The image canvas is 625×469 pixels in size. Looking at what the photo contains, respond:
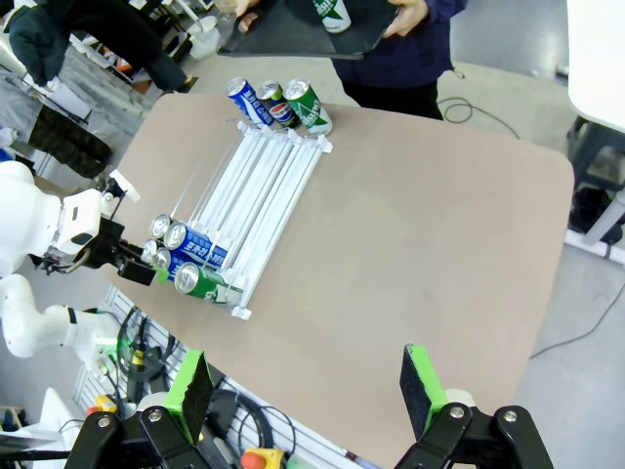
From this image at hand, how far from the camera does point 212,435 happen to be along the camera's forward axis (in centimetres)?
71.4

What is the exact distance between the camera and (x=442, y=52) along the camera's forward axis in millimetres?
764

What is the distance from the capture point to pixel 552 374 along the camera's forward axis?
1094mm

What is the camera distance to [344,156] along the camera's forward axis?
0.675 m

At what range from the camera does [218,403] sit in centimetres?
76.3

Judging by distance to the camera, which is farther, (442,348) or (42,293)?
(42,293)

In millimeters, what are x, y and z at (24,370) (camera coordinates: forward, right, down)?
(2449, -2781, 1215)

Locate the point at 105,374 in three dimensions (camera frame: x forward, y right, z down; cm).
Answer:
(88.5, -61.8, 38.7)

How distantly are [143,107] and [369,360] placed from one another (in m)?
2.380

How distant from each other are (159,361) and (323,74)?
1844mm

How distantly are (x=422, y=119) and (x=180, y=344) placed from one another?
30.70 inches

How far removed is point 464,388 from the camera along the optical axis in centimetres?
46.6

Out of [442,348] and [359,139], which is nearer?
[442,348]

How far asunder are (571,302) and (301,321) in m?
1.192

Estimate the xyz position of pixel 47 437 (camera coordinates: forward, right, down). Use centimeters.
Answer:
(86.7, -94.6, 68.4)

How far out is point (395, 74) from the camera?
2.661ft

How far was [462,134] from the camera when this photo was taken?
1.943 feet

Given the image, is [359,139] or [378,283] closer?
[378,283]

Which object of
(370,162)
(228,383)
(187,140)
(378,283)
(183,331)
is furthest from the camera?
(187,140)

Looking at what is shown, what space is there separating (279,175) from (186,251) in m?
0.246

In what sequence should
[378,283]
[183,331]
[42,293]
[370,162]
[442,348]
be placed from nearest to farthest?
[442,348] → [378,283] → [370,162] → [183,331] → [42,293]

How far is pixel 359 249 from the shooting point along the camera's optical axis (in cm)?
60.3

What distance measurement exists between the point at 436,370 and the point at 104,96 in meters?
2.404
